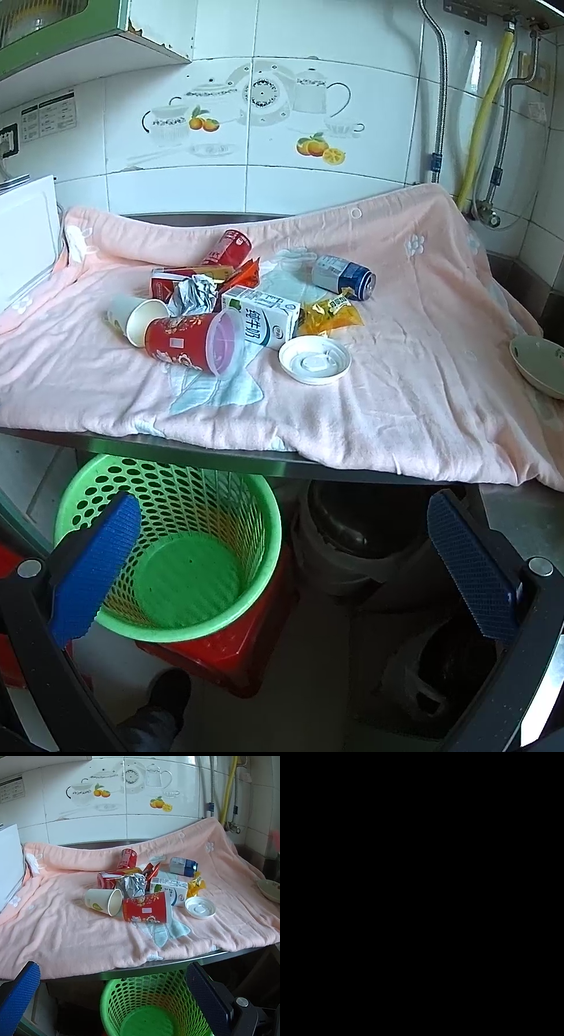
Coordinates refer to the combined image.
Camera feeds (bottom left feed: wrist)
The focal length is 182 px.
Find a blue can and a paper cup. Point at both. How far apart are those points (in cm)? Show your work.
Blue can: pixel (183, 866), depth ≈ 64.0 cm
Paper cup: pixel (104, 901), depth ≈ 45.0 cm
Offset in the image plane ≈ 32.7 cm
Depth offset = 64.0 − 45.0 = 19.0 cm
Distance = √(offset in the image plane² + depth offset²) = √(32.7² + 19.0²) = 37.8 cm
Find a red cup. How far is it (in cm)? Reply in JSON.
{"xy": [147, 908], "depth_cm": 41.2}
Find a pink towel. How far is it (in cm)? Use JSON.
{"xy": [59, 928], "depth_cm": 44.5}
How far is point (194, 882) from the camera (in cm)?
51.3
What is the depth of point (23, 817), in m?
0.604
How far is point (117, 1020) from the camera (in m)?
0.448
